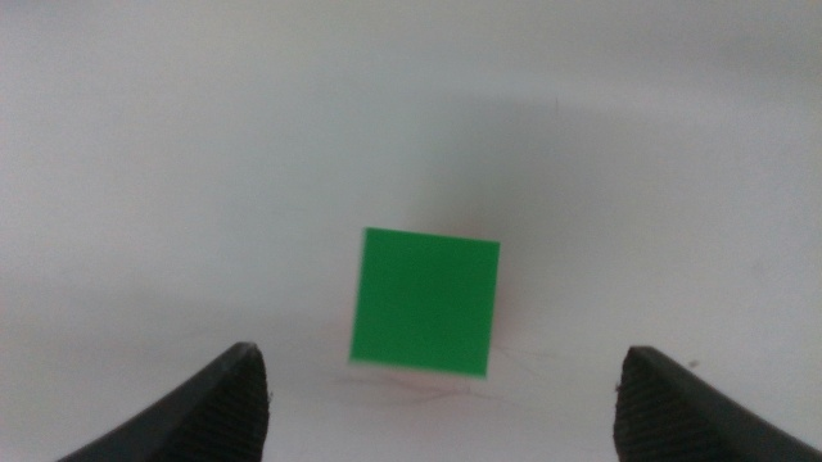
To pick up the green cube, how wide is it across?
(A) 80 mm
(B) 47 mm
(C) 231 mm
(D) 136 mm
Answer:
B
